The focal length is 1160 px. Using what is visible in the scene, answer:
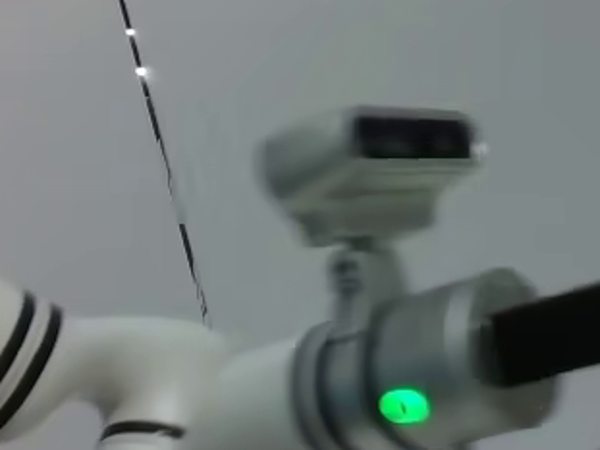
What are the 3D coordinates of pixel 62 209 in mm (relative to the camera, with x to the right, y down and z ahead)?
(-164, -11, 844)

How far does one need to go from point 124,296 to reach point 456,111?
282mm

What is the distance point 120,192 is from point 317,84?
16.4cm

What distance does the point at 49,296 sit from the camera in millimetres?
838

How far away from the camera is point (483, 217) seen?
0.888 meters

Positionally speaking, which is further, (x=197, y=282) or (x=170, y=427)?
(x=197, y=282)

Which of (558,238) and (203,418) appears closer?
(203,418)

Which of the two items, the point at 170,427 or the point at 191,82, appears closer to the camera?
the point at 170,427

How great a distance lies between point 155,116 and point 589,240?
1.128ft

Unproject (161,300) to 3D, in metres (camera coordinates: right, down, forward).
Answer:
(-0.098, 0.053, 0.850)

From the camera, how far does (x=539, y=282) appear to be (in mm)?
890

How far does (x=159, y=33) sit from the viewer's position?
86.5 centimetres

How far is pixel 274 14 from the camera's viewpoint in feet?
2.877

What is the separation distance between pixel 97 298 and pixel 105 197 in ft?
0.232

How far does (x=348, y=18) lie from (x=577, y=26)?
0.185 meters

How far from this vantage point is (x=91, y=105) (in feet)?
2.798

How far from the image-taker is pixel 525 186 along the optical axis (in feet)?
2.933

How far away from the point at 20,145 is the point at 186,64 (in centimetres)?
12.8

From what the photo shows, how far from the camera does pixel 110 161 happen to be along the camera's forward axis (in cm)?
85.2

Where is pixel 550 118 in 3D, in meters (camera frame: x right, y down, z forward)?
(0.196, -0.083, 0.900)

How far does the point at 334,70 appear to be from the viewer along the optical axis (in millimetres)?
880
